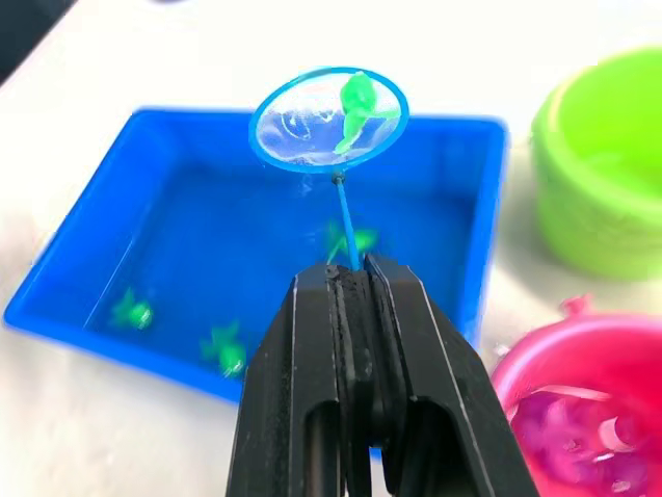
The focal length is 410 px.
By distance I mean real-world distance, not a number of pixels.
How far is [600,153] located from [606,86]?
0.174 feet

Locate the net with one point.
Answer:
(329, 120)

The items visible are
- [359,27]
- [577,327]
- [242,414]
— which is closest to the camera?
[242,414]

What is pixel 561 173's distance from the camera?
8.02 inches

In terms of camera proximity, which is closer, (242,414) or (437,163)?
(242,414)

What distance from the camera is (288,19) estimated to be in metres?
0.473

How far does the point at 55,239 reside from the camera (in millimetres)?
286

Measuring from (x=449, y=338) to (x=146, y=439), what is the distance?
0.286 metres

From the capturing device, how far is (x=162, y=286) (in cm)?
32.3

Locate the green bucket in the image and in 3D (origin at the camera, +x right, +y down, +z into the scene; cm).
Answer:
[607,166], at (18.3, -5.4, 26.6)

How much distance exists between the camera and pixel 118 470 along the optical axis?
0.276 m

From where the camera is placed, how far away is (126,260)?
0.331 m

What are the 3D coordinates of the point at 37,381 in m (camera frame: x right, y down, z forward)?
(-0.236, 0.107, 0.325)

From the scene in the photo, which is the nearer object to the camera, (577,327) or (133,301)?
(577,327)

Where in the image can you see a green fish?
(356,104)

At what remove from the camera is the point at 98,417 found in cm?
29.7

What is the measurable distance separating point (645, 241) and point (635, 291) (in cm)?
5.0

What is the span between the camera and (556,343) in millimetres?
172

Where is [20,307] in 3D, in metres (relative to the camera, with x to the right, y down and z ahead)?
(-0.206, 0.039, 0.267)

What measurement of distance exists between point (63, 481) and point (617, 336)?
352mm
